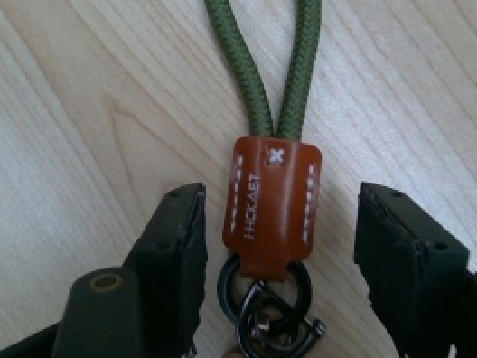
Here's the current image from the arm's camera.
**What's the end-to-end length of the orange-brown tag?**
3.9 cm.

**Teleop here, how wide is the orange-brown tag so I can set the jaws?**
2.4 cm.

